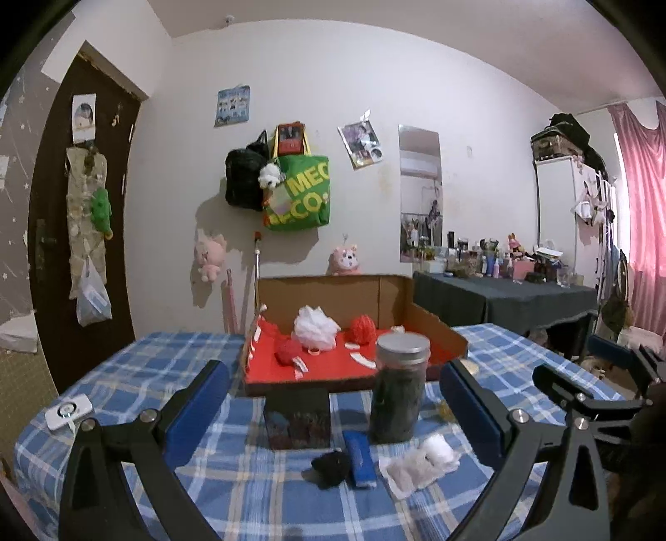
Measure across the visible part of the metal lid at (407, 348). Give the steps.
Real size ≈ 5.3 cm
Opposite edges: (376, 348), (429, 348)
Size in pixels = 429 - 376 = 53 px
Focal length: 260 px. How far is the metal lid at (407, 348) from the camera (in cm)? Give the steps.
Distance from the camera = focal length * real size / size in pixels = 260 * 5.3 / 53 = 26.0 cm
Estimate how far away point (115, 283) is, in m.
1.140
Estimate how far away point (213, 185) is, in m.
1.256
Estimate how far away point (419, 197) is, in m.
1.431
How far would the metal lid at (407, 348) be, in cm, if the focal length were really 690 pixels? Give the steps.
Distance from the camera = focal length * real size / size in pixels = 690 * 5.3 / 53 = 69.0 cm
